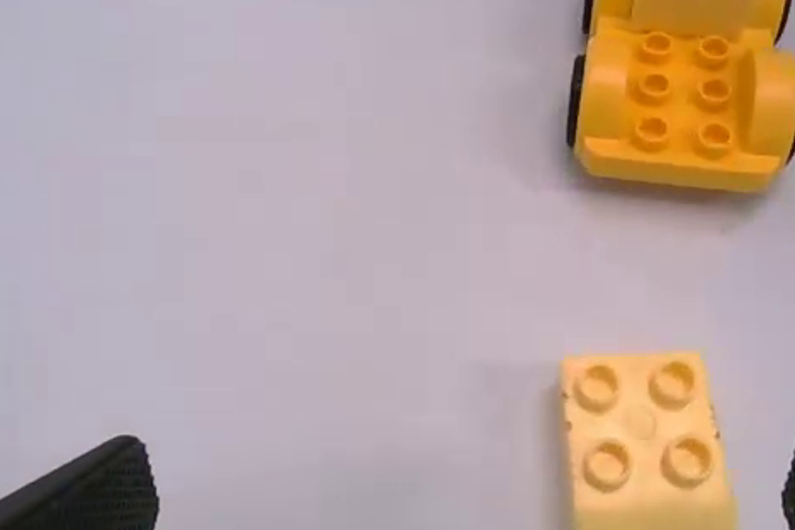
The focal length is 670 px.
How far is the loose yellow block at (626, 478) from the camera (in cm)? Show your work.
True size ≈ 3.2 cm
Opposite edges: (566, 482), (725, 473)
Size in the image = √((725 - 566)² + (482 - 473)²) = 159 px
Distance = focal length · true size / size in the image = 670 · 3.2 / 159 = 13.5 cm
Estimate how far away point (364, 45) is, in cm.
23.3
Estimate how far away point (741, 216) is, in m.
0.19
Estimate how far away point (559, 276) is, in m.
0.18
